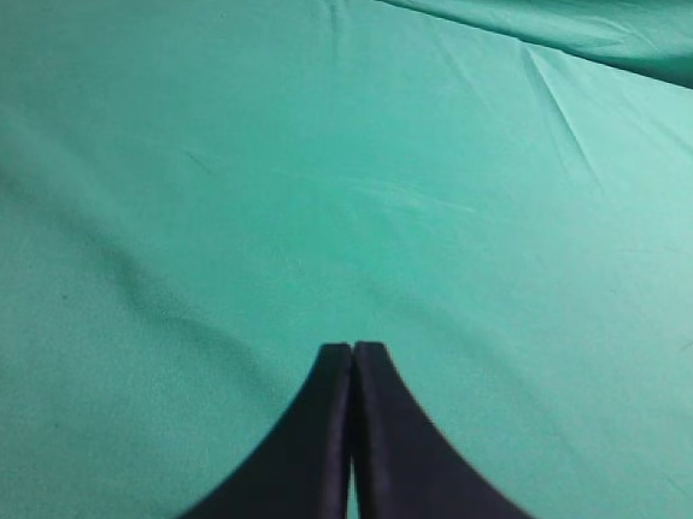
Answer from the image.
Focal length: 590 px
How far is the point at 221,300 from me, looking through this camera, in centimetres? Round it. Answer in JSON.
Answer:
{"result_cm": 29}
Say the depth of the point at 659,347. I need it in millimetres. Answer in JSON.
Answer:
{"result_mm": 345}
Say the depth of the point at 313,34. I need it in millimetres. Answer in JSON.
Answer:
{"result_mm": 486}
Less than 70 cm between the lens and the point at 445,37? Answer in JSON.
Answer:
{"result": true}
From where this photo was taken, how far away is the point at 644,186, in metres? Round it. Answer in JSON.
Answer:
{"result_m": 0.46}
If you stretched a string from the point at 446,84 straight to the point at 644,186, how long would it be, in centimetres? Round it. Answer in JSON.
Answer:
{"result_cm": 17}
